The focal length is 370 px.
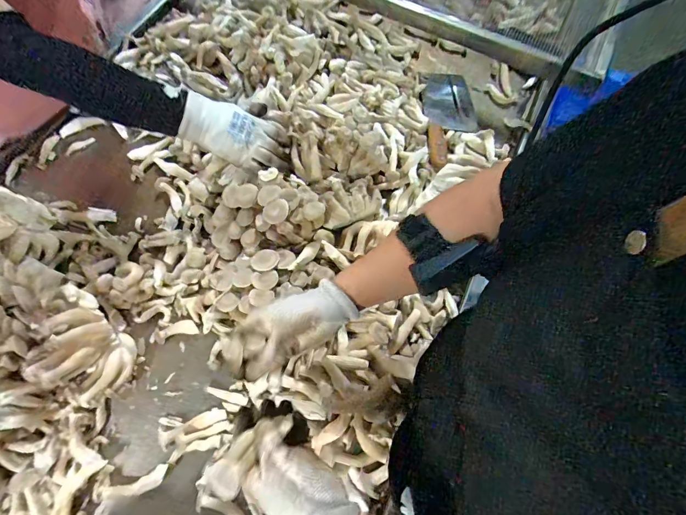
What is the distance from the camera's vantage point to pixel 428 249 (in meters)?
0.38

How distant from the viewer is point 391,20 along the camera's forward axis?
0.82 m

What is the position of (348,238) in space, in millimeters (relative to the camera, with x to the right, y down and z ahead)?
(9, -32, 611)

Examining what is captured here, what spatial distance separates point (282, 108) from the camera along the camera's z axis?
71.2 centimetres

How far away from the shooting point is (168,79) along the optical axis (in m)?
0.79

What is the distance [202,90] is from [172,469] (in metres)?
0.70

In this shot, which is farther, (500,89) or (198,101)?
(500,89)

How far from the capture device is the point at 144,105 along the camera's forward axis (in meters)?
0.52

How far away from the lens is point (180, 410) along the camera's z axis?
54.1cm

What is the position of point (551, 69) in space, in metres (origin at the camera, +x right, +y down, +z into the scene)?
(0.423, -0.382, 0.758)

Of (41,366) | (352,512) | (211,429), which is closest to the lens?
(352,512)

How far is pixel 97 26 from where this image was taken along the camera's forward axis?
80.0 cm

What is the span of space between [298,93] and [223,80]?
0.599 feet

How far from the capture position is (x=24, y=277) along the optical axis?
0.50 meters

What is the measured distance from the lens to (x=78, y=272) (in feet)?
1.92

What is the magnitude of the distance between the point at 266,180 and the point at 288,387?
30.5 centimetres

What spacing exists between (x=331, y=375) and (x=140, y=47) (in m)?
0.82

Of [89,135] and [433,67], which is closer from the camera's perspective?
[89,135]

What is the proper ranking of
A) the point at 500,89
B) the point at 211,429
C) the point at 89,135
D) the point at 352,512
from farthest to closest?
the point at 500,89 > the point at 89,135 > the point at 211,429 > the point at 352,512

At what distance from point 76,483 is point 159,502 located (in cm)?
11.0

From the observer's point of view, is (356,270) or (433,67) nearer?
(356,270)

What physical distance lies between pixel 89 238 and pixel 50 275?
0.09m

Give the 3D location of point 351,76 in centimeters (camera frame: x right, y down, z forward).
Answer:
(1.8, -38.1, 78.2)
